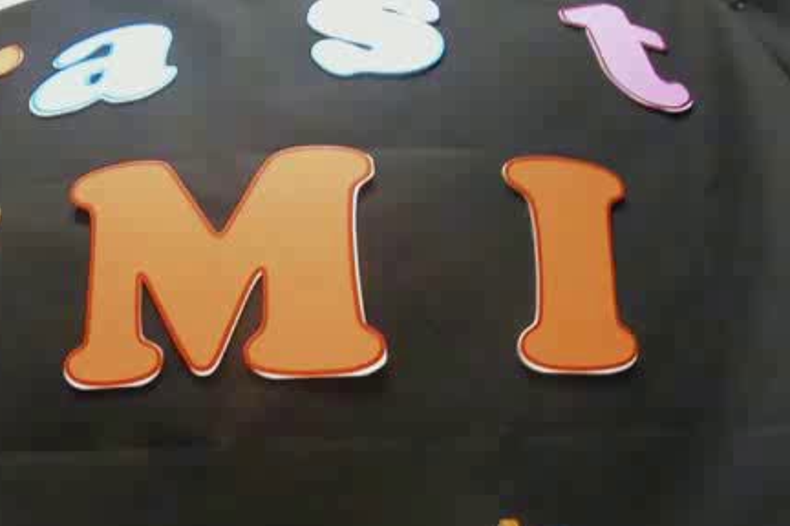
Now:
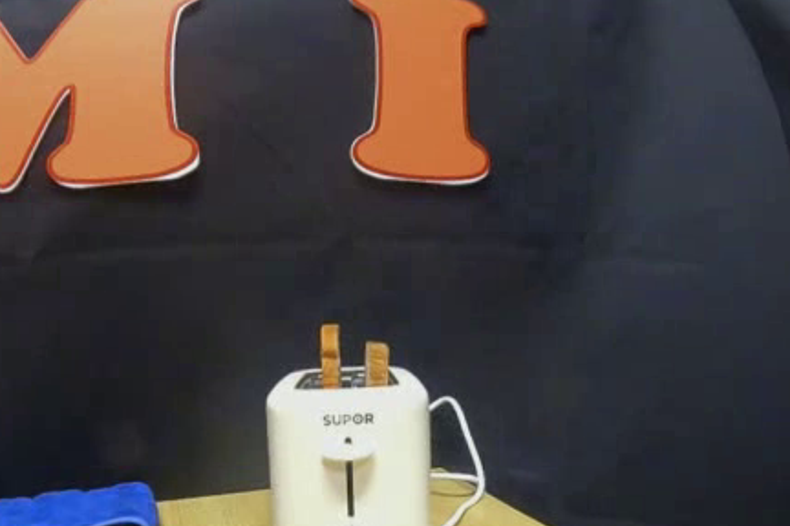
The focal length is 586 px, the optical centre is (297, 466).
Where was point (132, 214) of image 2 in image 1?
[322, 403]
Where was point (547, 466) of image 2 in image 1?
out of view
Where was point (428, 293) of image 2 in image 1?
[588, 479]
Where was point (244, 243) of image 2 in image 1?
[425, 433]
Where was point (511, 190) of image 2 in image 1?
[655, 370]
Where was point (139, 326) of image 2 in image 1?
[328, 507]
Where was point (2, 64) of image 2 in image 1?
[192, 235]
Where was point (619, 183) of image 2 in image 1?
[744, 353]
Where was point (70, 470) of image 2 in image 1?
out of view
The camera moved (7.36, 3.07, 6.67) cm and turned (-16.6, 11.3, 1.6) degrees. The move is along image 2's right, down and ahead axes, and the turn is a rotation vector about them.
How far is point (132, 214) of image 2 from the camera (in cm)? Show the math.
Same point in image 1: (322, 403)
Lens distortion: too large to triangulate
Depth by eye: about 56.7 cm
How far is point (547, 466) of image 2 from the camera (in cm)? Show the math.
Same point in image 1: out of view, so can't triangulate
Depth by eye: about 75.7 cm
